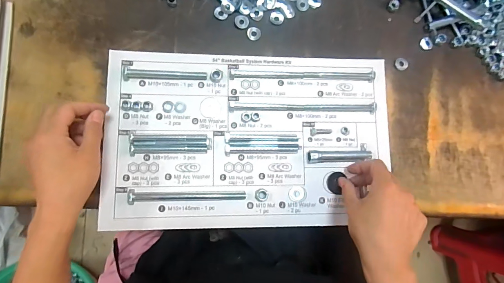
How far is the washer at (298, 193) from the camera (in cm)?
41.7
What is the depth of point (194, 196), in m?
0.390
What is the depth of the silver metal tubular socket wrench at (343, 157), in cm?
42.1
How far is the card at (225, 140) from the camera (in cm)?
42.1
